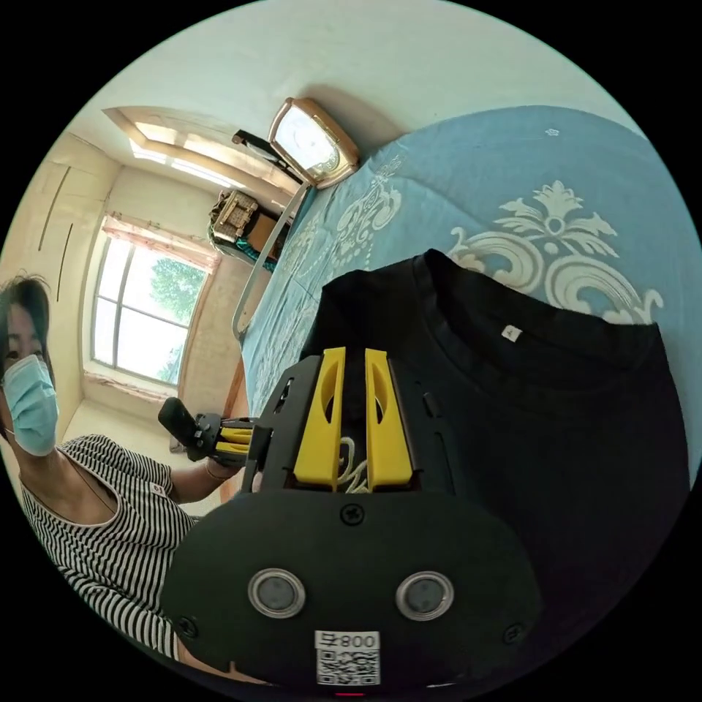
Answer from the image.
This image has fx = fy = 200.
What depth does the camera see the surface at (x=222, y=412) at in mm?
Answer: Approximately 2749mm.
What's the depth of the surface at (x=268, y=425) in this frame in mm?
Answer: I'd estimate 73mm.
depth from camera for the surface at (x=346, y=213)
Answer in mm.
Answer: Around 373mm.
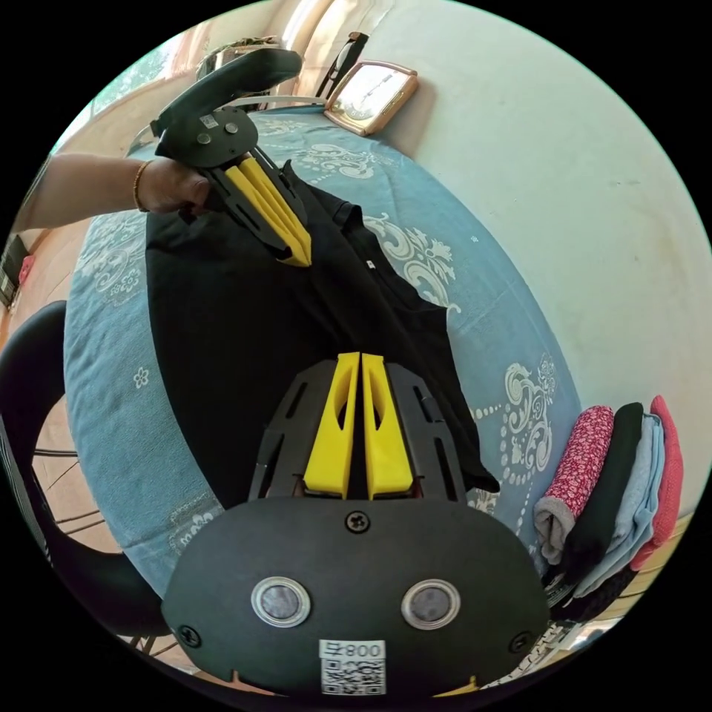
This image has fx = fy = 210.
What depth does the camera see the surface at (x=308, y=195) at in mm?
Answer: Approximately 225mm.
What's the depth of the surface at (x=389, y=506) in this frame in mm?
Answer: I'd estimate 47mm.
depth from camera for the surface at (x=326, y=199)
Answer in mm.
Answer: Around 232mm.
